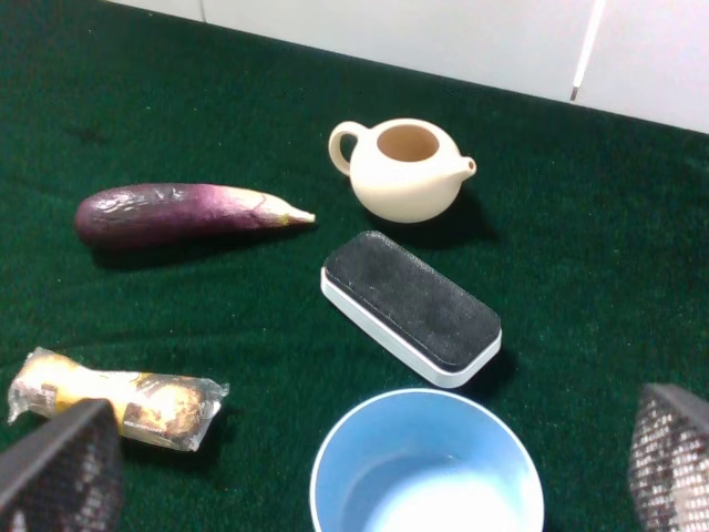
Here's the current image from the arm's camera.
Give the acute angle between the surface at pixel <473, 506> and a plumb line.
about 85 deg
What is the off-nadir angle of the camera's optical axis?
about 43 deg
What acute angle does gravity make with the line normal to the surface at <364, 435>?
about 79 deg
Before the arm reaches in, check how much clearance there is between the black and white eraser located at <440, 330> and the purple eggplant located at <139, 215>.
about 6 cm
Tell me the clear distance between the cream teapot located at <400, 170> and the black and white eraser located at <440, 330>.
about 3 cm
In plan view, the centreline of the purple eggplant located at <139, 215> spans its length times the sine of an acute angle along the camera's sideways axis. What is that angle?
about 77 deg
